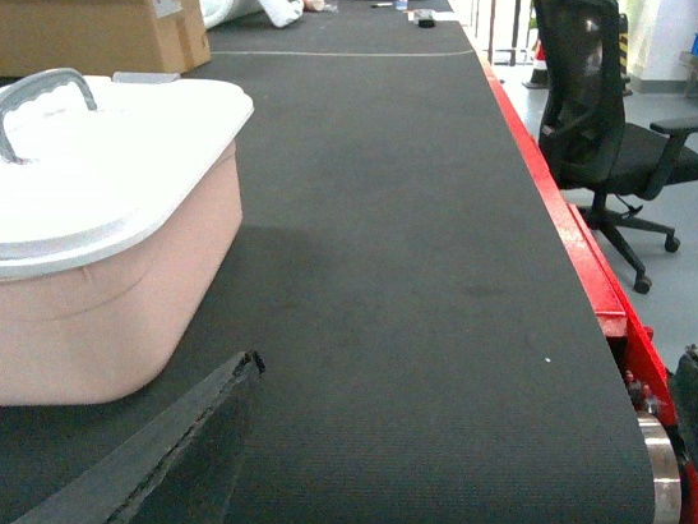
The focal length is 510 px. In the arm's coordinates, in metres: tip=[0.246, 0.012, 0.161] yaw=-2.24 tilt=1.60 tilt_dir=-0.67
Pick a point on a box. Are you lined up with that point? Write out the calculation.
Box: at (115, 293)
Going straight down, the gripper lands: below the picture
Error right in the picture ~ -0.198 m
Error up in the picture ~ 0.184 m
Picture right, in the arm's axes = (cos(yaw), sin(yaw)) = (cos(-2.24), sin(-2.24)) = (-0.620, -0.784)
Picture up, in the arm's axes = (-sin(yaw), cos(yaw)) = (0.784, -0.620)
Move = error right * picture right + error up * picture up = -0.198 * (-0.620, -0.784) + 0.184 * (0.784, -0.620) = (0.267, 0.041) m
New position = tip + move = (0.246, 0.012) + (0.267, 0.041) = (0.513, 0.053) m
Distance to move = sqrt(0.267**2 + 0.041**2) = 0.270 m
Lined up (within 0.02 m)? 0.270 >= 0.02, so no
